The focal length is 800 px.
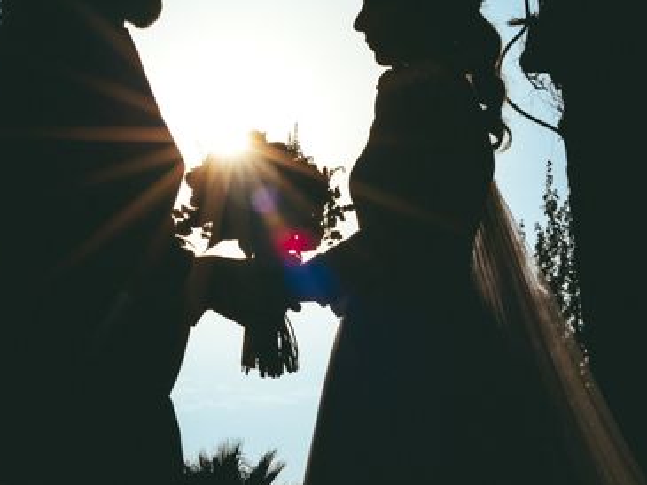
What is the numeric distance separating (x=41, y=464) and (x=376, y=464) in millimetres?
814

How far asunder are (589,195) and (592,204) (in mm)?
33

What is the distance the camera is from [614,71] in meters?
2.53

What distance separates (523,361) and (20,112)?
1.38 meters

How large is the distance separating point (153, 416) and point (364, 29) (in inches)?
54.4

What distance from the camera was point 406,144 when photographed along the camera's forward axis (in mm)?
2136

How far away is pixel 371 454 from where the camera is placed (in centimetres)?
195

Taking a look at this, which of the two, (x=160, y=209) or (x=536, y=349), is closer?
(x=160, y=209)

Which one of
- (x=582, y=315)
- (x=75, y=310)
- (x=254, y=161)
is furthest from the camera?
(x=254, y=161)

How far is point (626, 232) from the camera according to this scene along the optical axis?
2457mm

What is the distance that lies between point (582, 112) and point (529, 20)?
539 mm

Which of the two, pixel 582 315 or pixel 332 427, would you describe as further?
pixel 582 315

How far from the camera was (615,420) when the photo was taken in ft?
7.90

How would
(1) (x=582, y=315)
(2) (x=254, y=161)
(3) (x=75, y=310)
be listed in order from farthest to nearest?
(2) (x=254, y=161)
(1) (x=582, y=315)
(3) (x=75, y=310)

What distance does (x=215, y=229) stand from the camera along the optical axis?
2797 mm

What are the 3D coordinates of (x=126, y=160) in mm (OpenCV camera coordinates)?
(-388, -162, 1550)

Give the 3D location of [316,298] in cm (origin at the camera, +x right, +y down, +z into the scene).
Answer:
(-2, 15, 216)

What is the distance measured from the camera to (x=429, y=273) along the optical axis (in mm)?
2075

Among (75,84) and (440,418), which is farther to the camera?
(440,418)

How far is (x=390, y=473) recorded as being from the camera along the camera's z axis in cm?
193

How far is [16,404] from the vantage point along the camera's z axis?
4.73ft

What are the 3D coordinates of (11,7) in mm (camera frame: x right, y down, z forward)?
(-665, -500, 1633)

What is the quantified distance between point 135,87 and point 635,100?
159 cm
